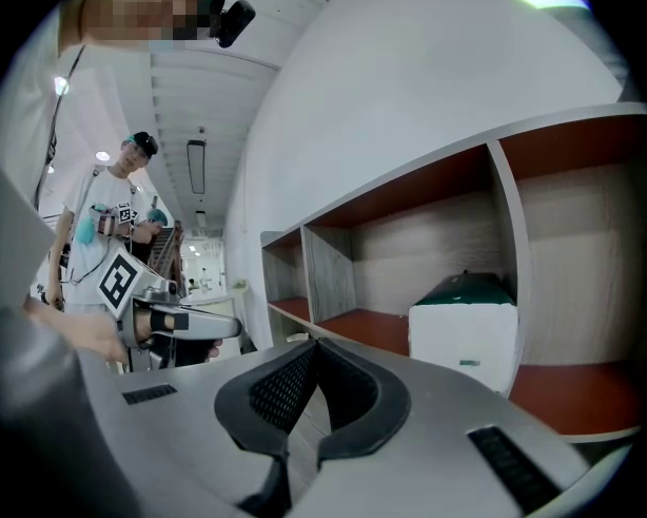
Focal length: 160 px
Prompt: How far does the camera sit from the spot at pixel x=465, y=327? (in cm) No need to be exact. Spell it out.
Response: Nine centimetres.

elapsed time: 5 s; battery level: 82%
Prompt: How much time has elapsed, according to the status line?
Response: The elapsed time is 5 s.

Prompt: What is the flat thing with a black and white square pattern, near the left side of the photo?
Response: A square visual marker tag

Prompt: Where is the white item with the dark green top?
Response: It is in one of the compartments of the shelf on the right.

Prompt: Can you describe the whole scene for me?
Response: A gripper with black, mesh-like fingers is in the foreground, facing a wall-mounted shelf with wooden back panels and reddish-brown surfaces. A white box-like item with a dark green top sits in the shelf. On the left, a person in a white T-shirt and dark cap stands in a bright white room, and part of another person is visible closer to the camera.

